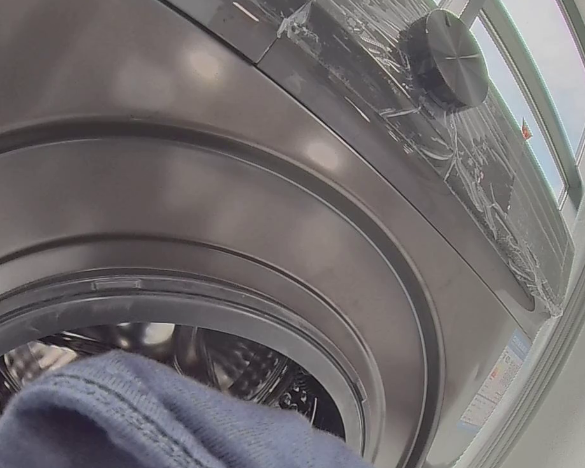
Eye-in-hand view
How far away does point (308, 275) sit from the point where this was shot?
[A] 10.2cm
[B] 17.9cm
[B]

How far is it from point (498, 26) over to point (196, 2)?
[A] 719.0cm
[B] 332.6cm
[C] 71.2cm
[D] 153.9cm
[D]

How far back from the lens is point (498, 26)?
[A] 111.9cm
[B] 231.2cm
[A]

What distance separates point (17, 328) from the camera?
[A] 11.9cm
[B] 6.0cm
[A]

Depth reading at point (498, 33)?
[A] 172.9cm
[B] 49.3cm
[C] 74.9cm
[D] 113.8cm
[D]

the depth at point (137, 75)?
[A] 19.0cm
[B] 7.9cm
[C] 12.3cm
[C]

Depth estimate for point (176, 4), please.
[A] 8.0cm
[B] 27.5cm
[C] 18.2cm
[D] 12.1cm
[D]

